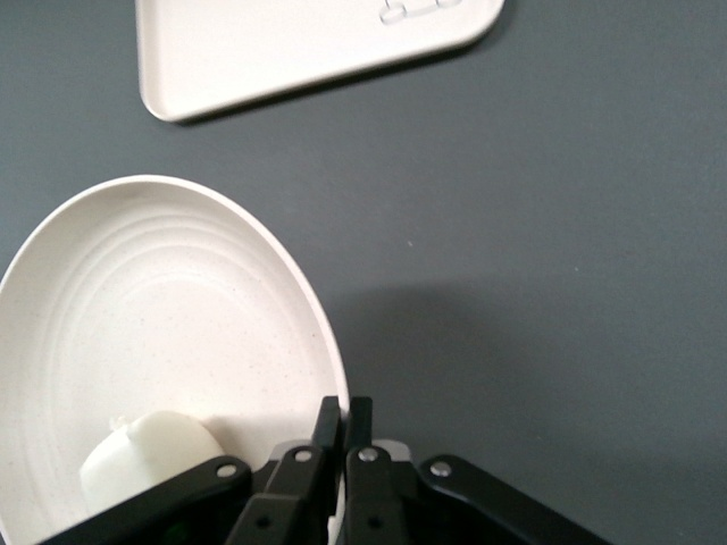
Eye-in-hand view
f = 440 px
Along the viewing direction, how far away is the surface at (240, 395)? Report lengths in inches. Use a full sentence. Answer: In this image, the depth of the surface at (240, 395) is roughly 7.2 in.
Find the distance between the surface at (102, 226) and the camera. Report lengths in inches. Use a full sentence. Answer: Along the camera's viewing axis, the surface at (102, 226) is 7.4 in out.
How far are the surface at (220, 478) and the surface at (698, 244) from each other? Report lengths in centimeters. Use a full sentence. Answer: The 3D distance between the surface at (220, 478) and the surface at (698, 244) comes to 28.1 cm.
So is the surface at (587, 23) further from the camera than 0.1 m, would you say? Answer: yes
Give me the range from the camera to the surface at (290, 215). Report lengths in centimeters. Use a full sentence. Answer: Relative to the camera, the surface at (290, 215) sits at a depth of 33.9 cm.
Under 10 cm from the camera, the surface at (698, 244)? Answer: no
